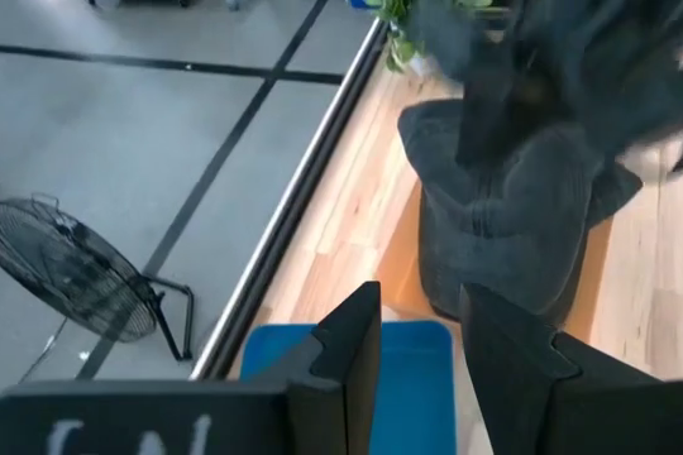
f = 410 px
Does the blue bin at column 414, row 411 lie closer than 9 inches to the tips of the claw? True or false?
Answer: false
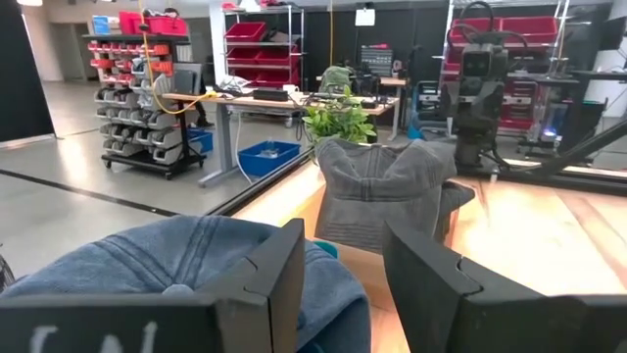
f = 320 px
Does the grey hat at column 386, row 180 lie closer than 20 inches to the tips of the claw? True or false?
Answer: true
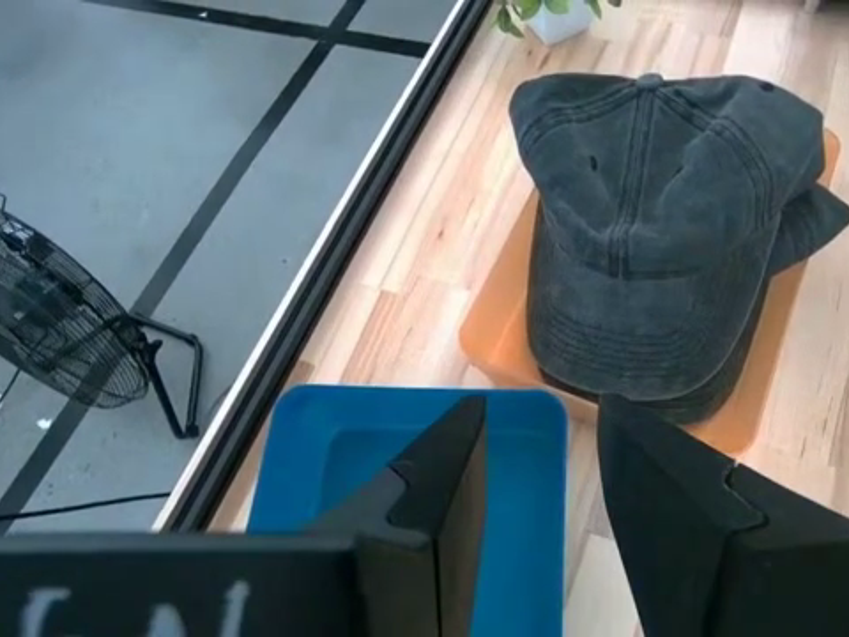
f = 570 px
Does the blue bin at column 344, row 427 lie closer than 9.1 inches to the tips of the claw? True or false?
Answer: false
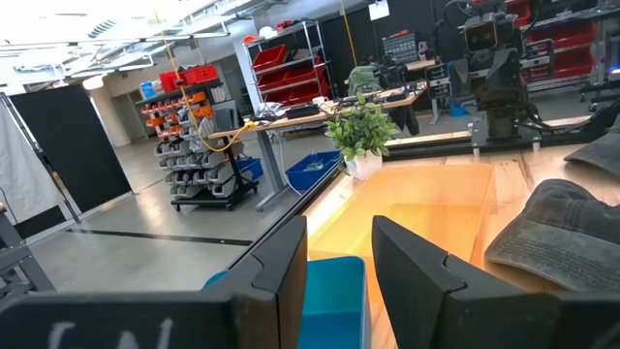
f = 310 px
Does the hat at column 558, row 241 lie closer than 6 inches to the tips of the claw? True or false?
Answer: false
